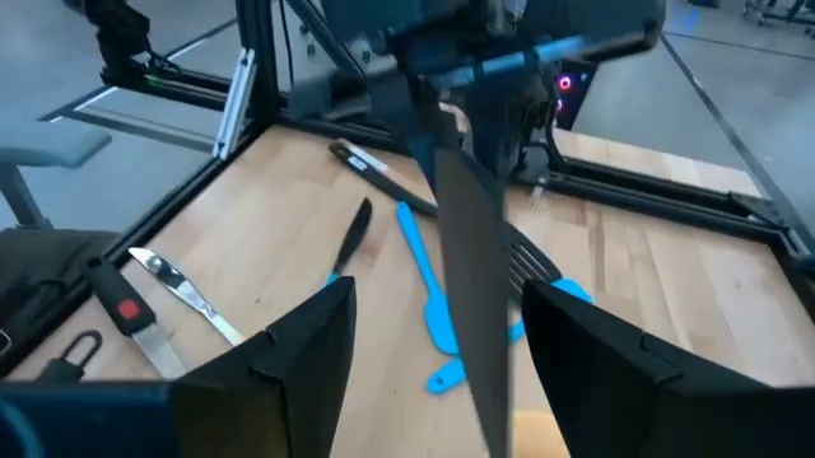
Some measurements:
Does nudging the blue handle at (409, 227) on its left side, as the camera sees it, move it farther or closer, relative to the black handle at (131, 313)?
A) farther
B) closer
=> A
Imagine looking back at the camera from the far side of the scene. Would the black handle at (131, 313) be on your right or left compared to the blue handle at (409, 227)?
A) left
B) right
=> B
